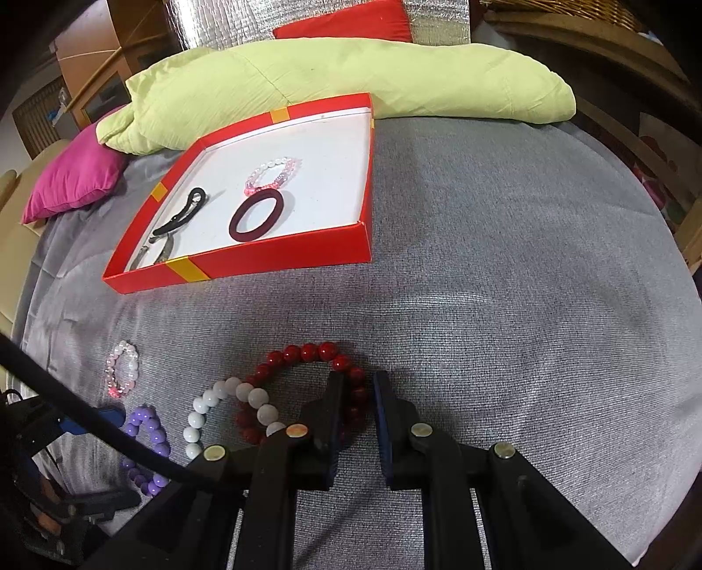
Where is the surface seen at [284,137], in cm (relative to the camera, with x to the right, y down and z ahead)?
(-8.8, -21.1, 27.5)

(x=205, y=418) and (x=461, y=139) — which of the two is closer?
(x=205, y=418)

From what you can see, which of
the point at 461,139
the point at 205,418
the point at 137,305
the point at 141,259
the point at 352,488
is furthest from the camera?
the point at 461,139

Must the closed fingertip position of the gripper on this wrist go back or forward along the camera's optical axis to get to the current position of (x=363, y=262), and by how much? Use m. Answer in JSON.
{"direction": "forward", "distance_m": 0.029}

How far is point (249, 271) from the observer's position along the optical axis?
0.550 feet

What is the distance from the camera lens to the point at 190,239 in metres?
0.205

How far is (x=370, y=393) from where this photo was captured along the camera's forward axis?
0.122m

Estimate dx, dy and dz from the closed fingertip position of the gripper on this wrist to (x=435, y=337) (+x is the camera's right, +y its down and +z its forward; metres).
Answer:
(0.039, -0.022, 0.001)

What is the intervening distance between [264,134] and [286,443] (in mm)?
373

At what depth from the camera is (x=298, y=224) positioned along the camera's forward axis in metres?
0.181

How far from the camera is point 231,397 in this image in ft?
0.425

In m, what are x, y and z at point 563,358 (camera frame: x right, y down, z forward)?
(0.111, 0.027, 0.111)

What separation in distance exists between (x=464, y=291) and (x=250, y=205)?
17.8 cm

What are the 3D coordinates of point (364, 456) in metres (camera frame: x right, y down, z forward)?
(0.004, 0.066, 0.108)

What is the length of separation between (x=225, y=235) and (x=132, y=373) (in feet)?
0.431

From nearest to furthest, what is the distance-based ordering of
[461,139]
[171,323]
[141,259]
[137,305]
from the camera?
[171,323] → [137,305] → [141,259] → [461,139]

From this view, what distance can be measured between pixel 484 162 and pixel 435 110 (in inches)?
5.01

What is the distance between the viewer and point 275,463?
0.063 meters

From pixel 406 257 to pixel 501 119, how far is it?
1.025ft

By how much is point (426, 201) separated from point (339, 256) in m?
0.085

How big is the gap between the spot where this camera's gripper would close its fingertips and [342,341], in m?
0.023

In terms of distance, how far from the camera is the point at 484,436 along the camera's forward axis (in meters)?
0.103

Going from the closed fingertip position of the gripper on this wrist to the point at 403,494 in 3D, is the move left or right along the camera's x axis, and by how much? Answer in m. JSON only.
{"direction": "right", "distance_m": 0.020}

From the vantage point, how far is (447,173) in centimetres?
20.2

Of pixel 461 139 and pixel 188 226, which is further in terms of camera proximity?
pixel 461 139

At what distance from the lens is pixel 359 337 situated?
0.447 feet

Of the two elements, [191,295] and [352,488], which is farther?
[191,295]
